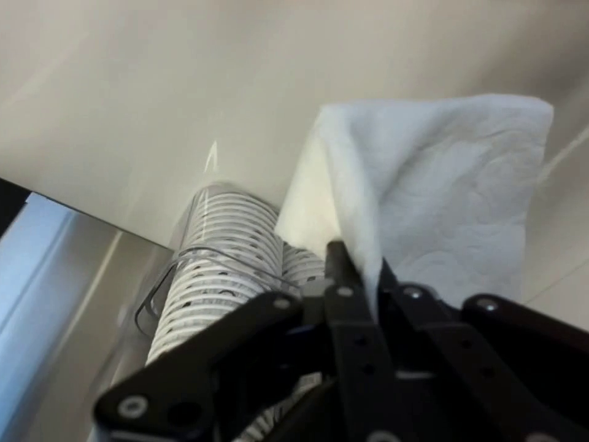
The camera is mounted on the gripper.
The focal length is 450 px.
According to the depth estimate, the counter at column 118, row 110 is 35.4 centimeters from the camera.
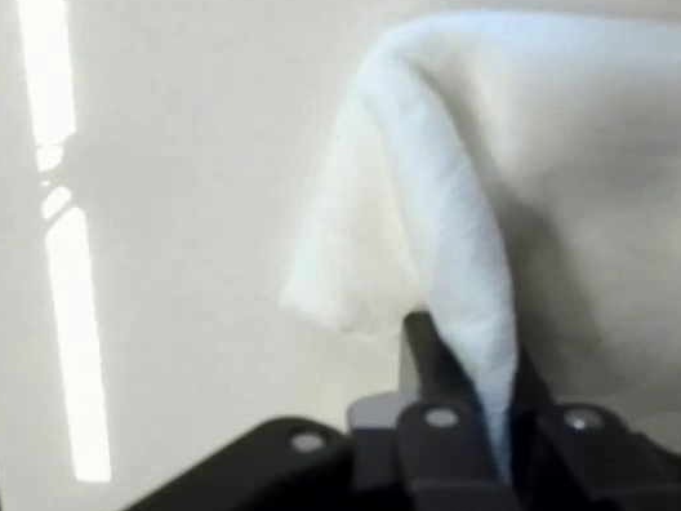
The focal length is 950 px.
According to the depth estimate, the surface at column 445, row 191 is 15.9 centimeters from the camera.
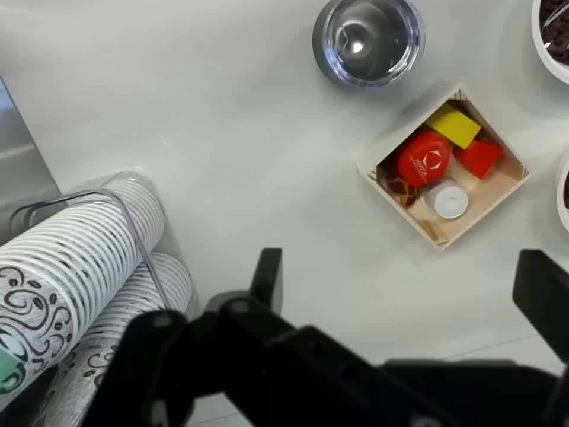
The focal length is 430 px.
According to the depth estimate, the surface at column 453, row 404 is 8.2 centimeters from the camera.
